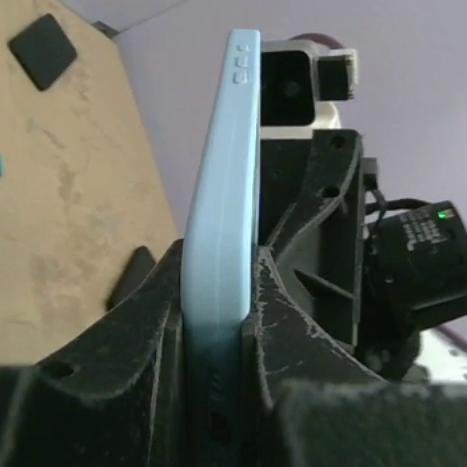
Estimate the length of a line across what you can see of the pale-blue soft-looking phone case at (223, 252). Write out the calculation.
Physical span ≈ 1.3 cm
Opposite edges: (182, 249), (254, 255)
Span in pixels = √((254 - 182)² + (255 - 249)²) = 72 px
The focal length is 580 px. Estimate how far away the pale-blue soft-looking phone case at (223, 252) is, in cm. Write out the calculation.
Depth = focal length × physical span / span in pixels = 580 × 1.3 / 72 = 10.5 cm
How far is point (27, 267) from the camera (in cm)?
52.9
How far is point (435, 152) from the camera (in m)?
0.857
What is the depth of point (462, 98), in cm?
86.2
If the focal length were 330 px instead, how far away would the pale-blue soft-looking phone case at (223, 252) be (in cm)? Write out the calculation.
Depth = focal length × physical span / span in pixels = 330 × 1.3 / 72 = 6.0 cm
